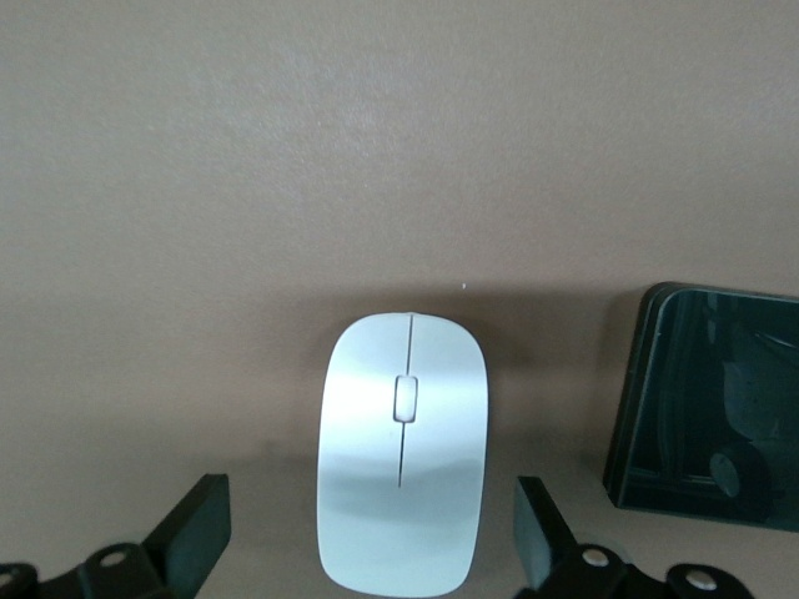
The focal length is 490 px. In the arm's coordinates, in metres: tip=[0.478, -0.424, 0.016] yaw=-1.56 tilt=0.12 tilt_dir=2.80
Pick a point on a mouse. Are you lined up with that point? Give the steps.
Mouse: at (403, 427)
Going straight down, the gripper lands at: (374, 477)
Error right in the image ≈ 0.010 m
Error up in the image ≈ 0.018 m
Image right, in the arm's axes = (cos(yaw), sin(yaw)) = (cos(-1.56), sin(-1.56)) = (0.011, -1.000)
Image up, in the arm's axes = (-sin(yaw), cos(yaw)) = (1.000, 0.011)
Move = error right × image right + error up × image up = 0.010 × (0.011, -1.000) + 0.018 × (1.000, 0.011) = (0.018, -0.010) m
New position = tip + move = (0.478, -0.424) + (0.018, -0.010) = (0.496, -0.434) m
Distance to move = √(0.018² + (-0.010)²) = 0.021 m
Lined up (within 0.02 m)? 0.021 ≥ 0.02, so no
